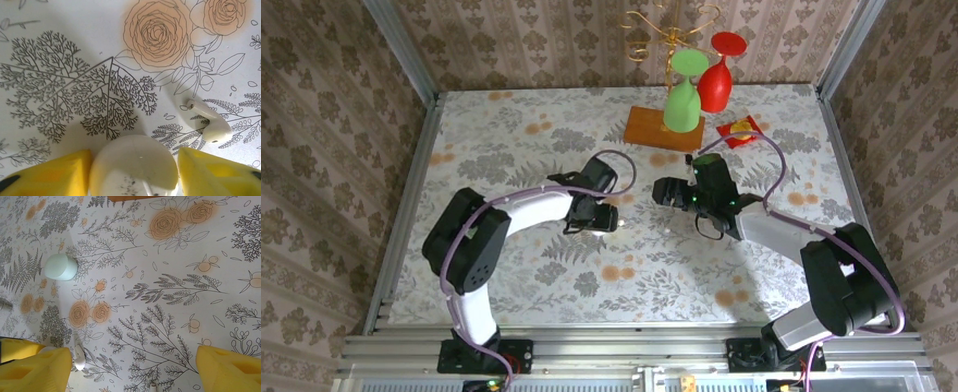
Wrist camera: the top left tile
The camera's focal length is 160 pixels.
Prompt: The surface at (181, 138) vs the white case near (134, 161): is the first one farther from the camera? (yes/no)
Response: yes

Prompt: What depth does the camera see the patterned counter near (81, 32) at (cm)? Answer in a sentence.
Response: The estimated depth of the patterned counter near (81, 32) from the camera is 8.4 centimetres.

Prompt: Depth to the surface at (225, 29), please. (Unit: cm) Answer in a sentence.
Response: The estimated depth of the surface at (225, 29) from the camera is 9.3 centimetres.

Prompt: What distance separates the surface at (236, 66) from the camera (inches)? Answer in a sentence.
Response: The range from the camera to the surface at (236, 66) is 3.9 inches.

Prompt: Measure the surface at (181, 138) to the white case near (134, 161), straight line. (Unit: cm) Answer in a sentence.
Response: Taking depth into account, the surface at (181, 138) and the white case near (134, 161) are 3.8 centimetres apart.

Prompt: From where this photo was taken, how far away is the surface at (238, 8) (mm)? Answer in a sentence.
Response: The surface at (238, 8) lies at roughly 92 millimetres from the camera.

